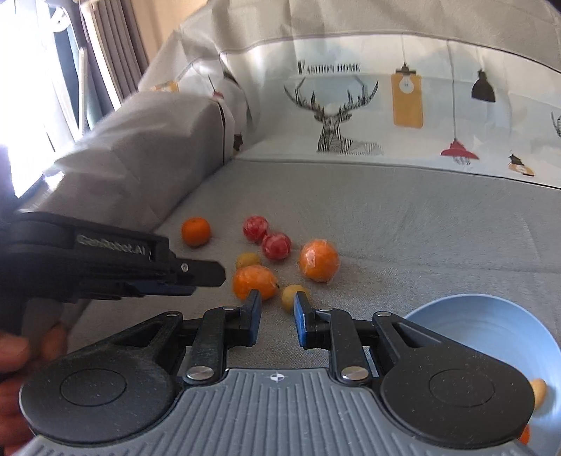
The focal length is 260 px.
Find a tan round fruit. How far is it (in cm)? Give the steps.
Pixel: (248, 259)
Edge pixels: (235, 262), (259, 257)
Span in the image = √((259 − 235)² + (262 − 257)²) = 25 px
True span ≈ 2.5 cm
Depth = focal length × true span ÷ span in the image = 260 × 2.5 ÷ 25 = 26.0 cm
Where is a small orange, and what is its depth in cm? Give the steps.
Pixel: (195, 230)
Edge pixels: (196, 217), (196, 246)
Span in the image = 246 − 217 = 29 px
True span ≈ 3.7 cm
Depth = focal length × true span ÷ span in the image = 260 × 3.7 ÷ 29 = 33.2 cm
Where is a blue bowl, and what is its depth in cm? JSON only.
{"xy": [491, 325], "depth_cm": 16.4}
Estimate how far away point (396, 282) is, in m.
0.241
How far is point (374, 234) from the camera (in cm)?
29.5
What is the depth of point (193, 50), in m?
0.501
